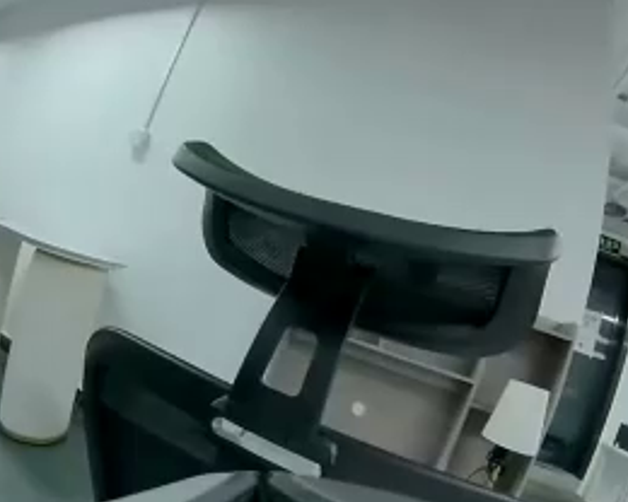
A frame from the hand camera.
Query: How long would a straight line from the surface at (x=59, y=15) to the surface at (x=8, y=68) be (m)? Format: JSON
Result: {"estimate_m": 0.56}
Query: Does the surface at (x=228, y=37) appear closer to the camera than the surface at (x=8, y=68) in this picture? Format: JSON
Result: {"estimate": true}
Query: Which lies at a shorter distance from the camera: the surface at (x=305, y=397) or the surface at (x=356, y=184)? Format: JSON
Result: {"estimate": "surface at (x=305, y=397)"}
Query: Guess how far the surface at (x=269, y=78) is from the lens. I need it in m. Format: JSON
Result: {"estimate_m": 1.53}
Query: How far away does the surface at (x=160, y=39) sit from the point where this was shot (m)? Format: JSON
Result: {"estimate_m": 1.75}
